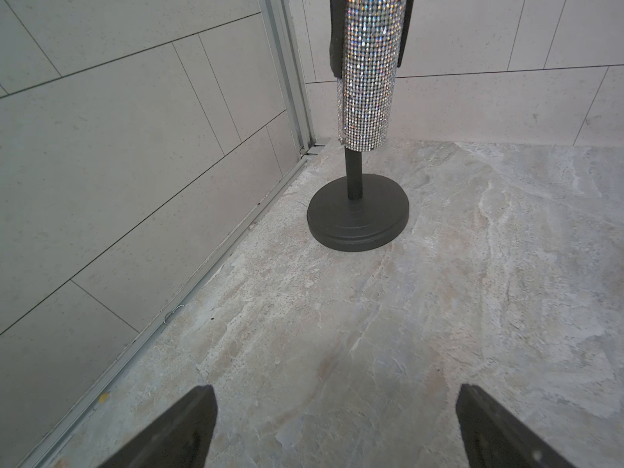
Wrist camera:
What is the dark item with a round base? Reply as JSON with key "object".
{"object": "stand"}
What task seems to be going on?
The gripper seems to be approaching the sparkly object on the stand, perhaps to grasp it.
Compute the lateral displacement of the microphone located at (365, 73) from the center of the fingertips.
0.6 inches to the right
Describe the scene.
A sparkly, silvery cylinder is held upright on a dark stand with a round base, near a corner. The surface below is marbled grey and beige, with pale tiled panels behind and to the left. Two dark gripper fingers show at the bottom edge.
